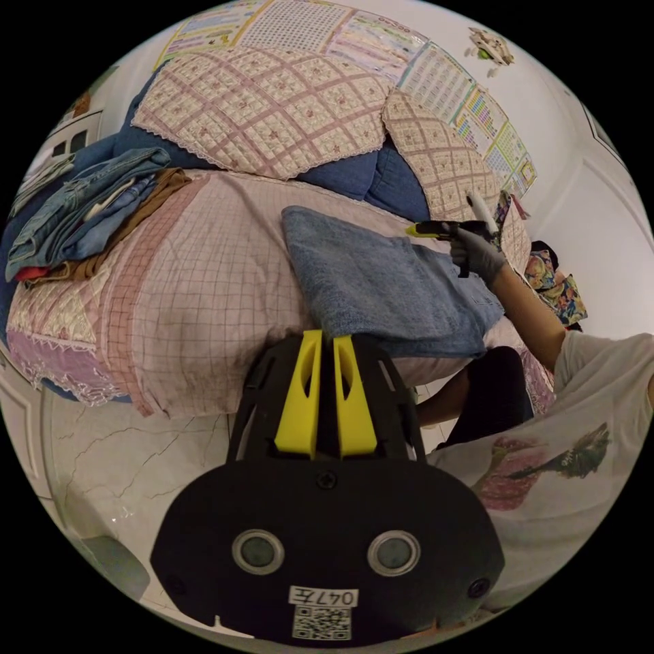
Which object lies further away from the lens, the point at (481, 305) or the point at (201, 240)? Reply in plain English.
The point at (481, 305).
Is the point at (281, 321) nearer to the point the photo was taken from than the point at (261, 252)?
yes
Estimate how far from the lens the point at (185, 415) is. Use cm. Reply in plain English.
Depth: 38.7 cm.
